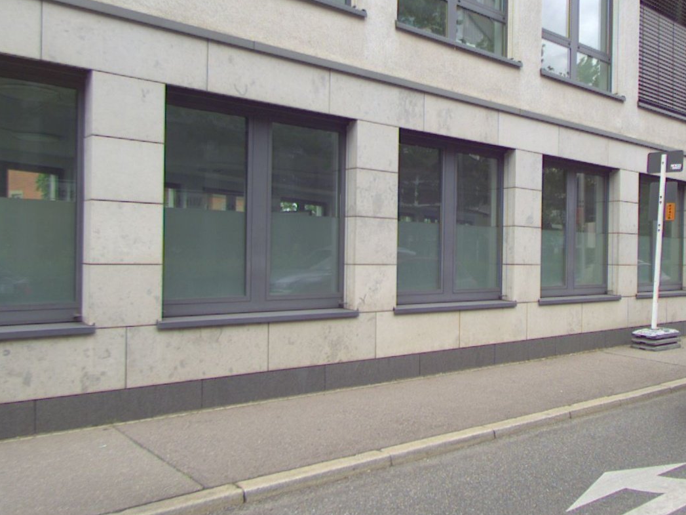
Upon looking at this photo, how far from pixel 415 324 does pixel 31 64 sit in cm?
452

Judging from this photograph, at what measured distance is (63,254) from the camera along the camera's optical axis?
215 inches

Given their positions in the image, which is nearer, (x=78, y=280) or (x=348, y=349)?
(x=78, y=280)

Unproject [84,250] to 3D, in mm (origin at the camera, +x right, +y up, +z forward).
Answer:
(-2107, 54, 5488)

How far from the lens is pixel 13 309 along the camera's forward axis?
522cm

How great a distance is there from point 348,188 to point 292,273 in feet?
3.62

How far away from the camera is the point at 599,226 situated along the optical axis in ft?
34.4

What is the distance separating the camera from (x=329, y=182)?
276 inches

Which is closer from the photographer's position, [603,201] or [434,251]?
[434,251]

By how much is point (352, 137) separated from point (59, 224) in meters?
3.05

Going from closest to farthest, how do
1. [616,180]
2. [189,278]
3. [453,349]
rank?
[189,278], [453,349], [616,180]

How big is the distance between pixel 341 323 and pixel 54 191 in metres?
2.97

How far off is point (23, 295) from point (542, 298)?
6403 mm

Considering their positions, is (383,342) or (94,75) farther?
(383,342)

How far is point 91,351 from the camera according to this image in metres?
5.37

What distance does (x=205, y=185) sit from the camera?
6158mm

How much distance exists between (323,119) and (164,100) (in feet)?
5.92

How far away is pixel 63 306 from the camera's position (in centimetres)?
544

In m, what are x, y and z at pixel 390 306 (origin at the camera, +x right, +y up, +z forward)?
(0.55, -0.52, 7.25)

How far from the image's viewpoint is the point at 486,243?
8587 millimetres

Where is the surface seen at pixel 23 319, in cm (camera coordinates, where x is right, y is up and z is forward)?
(-248, -46, 526)

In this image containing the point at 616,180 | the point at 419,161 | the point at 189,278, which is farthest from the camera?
the point at 419,161

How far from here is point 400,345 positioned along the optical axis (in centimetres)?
735
